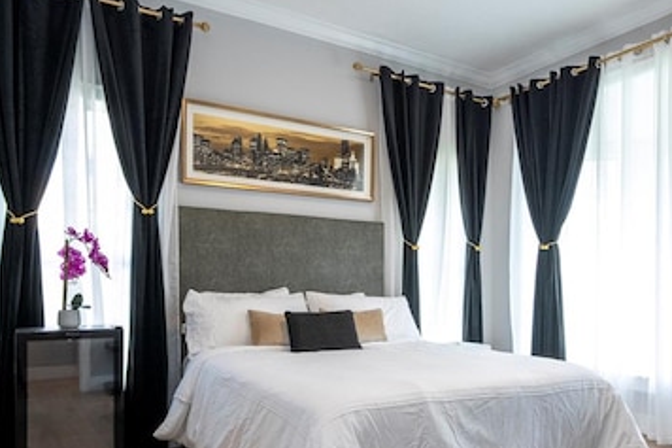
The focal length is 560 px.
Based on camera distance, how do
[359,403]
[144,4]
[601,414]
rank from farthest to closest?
1. [144,4]
2. [601,414]
3. [359,403]

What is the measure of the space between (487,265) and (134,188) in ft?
9.61

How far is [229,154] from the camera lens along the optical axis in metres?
3.77

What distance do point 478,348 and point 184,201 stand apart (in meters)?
2.05

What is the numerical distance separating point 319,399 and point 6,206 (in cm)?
215

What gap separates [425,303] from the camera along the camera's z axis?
446 centimetres

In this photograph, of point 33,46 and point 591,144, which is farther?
point 591,144

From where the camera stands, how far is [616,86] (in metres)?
3.85

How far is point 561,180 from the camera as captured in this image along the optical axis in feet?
13.3

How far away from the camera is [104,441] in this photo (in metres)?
2.79

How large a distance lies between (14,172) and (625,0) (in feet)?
12.3

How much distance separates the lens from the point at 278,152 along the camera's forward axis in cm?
395

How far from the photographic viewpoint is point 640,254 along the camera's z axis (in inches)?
141

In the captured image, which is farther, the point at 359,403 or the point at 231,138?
the point at 231,138

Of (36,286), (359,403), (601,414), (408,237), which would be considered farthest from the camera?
(408,237)

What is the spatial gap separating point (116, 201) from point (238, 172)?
791 mm

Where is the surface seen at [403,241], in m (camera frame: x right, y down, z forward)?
(0.54, 0.15, 4.36)

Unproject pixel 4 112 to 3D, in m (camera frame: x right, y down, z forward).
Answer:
(-1.67, -0.54, 3.07)

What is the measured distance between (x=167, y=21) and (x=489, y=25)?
7.09 feet

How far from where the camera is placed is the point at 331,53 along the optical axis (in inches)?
167

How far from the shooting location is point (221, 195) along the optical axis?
3777 millimetres

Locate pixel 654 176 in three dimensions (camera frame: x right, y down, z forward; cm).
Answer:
(209, -30, 354)

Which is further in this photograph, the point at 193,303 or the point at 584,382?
the point at 193,303
